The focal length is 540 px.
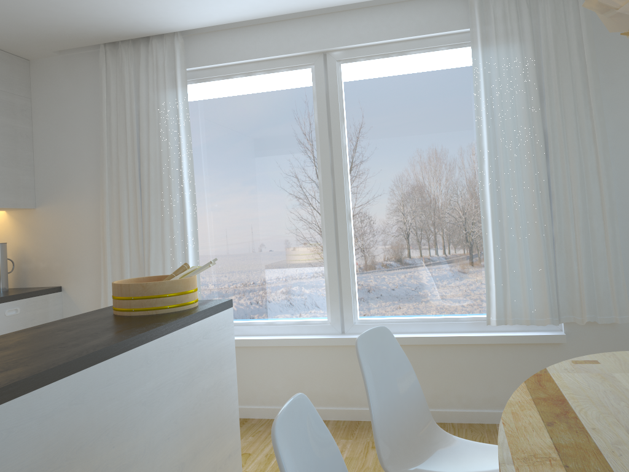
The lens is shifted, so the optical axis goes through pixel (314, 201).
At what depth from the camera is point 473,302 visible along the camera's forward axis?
348cm

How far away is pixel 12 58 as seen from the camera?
4.05m

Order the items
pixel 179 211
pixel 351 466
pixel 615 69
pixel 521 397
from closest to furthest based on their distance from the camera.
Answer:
pixel 521 397
pixel 351 466
pixel 615 69
pixel 179 211

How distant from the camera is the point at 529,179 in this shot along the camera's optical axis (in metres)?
3.24

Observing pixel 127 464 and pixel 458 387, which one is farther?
pixel 458 387

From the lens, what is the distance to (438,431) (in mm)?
2017

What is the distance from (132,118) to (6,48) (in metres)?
1.06

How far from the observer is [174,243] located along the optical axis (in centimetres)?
377

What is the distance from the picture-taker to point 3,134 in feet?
12.8

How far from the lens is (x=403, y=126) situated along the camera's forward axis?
3616 millimetres

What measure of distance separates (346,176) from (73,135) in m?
2.11

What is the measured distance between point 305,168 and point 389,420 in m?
2.16

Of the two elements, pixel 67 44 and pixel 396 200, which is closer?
pixel 396 200

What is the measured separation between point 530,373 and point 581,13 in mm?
2177

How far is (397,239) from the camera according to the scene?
11.8ft

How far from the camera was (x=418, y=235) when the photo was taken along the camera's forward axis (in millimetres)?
3575

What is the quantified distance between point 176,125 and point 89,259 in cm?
121

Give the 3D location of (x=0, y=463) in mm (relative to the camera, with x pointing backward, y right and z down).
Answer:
(-1271, -734, 612)

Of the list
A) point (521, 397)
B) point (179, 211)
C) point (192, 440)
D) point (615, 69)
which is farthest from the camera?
point (179, 211)

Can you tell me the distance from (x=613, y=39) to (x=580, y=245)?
125 cm

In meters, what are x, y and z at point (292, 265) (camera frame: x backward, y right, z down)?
(-3.77, -0.16, 0.44)

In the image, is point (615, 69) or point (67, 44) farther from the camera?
point (67, 44)

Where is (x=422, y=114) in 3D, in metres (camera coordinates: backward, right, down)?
(-3.59, 0.72, -0.57)
